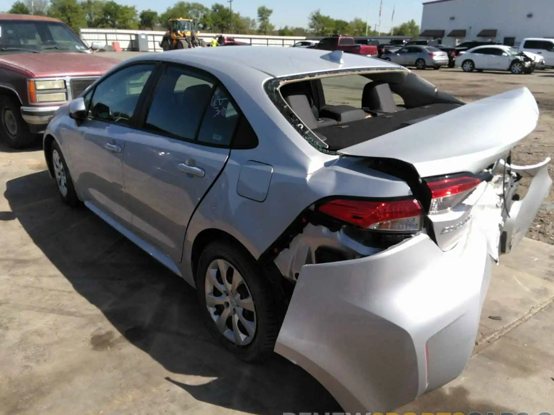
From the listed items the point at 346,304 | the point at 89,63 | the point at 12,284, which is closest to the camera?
the point at 346,304

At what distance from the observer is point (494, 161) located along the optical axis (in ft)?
7.41

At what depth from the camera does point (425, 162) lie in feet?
6.51

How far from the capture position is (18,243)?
14.6 feet

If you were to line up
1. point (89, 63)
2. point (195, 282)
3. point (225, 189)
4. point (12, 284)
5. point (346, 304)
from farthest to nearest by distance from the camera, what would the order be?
point (89, 63)
point (12, 284)
point (195, 282)
point (225, 189)
point (346, 304)

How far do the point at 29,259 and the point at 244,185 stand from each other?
263 centimetres

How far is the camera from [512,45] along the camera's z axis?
51007mm

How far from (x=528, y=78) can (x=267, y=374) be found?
2455cm

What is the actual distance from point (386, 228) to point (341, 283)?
0.31m

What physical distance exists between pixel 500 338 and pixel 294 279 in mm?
1628

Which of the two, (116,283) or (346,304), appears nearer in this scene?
(346,304)

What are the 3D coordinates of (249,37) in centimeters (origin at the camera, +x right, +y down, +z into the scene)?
(-310, -1905, 5313)

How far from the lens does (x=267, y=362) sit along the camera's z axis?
2.77 meters

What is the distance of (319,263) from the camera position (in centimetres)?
214

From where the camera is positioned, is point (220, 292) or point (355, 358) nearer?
point (355, 358)

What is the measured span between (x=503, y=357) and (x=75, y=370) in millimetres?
2588

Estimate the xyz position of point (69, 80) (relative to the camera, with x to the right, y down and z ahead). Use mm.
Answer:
(-3003, -1845, 6933)

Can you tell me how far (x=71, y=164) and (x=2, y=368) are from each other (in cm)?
225

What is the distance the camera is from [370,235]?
6.73 feet

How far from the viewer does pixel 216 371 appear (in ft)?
9.09

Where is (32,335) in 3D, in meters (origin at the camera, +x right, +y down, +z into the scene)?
(-1.59, 0.84, 3.12)

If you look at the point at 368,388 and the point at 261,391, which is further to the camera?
the point at 261,391

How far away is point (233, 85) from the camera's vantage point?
2.75 meters
